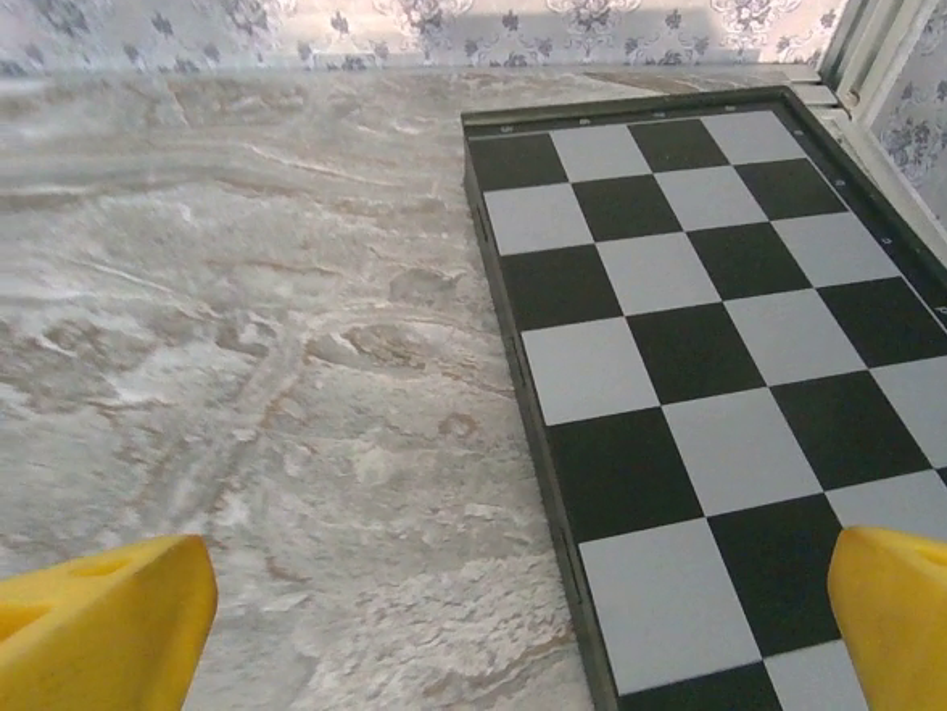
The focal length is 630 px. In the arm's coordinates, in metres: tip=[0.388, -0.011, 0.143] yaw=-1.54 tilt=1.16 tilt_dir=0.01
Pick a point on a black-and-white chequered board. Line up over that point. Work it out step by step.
Black-and-white chequered board: pixel (725, 342)
Spot straight below the gripper: below the picture
Error right in the picture ≈ 0.078 m
Error up in the picture ≈ 0.112 m
Picture right, in the arm's axes = (cos(yaw), sin(yaw)) = (cos(-1.54), sin(-1.54)) = (0.031, -1.000)
Picture up, in the arm's axes = (-sin(yaw), cos(yaw)) = (1.000, 0.031)
Move = error right × picture right + error up × picture up = 0.078 × (0.031, -1.000) + 0.112 × (1.000, 0.031) = (0.114, -0.075) m
Target = tip + move = (0.388, -0.011) + (0.114, -0.075) = (0.502, -0.086) m
Length of the move = √(0.114² + (-0.075)²) = 0.136 m
Lined up already (within 0.02 m)? 0.136 ≥ 0.02, so no
